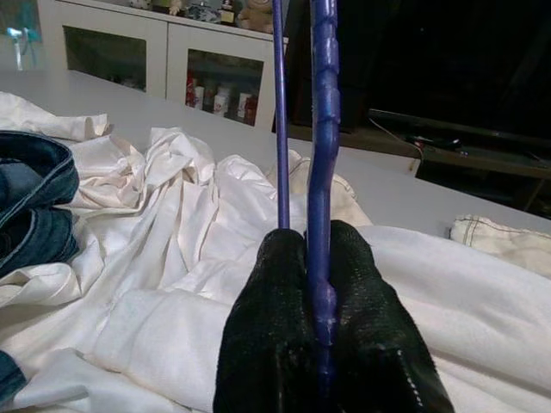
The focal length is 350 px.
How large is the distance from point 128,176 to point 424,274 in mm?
331

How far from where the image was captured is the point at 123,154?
41.8cm

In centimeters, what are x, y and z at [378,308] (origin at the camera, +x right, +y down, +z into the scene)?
(1.8, 1.9, 6.1)

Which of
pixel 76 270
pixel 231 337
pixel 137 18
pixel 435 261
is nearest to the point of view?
pixel 231 337

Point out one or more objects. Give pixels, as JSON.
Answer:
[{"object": "blue-purple plastic hanger", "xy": [321, 130]}]

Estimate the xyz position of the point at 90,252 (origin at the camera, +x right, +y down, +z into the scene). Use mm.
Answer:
(-148, 40, 281)

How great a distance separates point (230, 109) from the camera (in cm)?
126.1

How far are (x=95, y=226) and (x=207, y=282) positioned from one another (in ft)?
0.510

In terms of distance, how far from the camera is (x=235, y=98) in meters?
1.238

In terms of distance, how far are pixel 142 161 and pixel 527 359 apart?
1.300ft

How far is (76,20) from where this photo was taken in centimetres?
106.2

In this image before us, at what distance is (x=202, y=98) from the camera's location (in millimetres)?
1241

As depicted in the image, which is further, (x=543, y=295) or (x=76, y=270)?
(x=76, y=270)

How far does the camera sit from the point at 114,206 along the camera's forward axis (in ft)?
1.154

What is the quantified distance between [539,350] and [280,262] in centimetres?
14.4

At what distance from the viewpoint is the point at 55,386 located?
0.508ft

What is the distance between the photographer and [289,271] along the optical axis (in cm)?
7.0
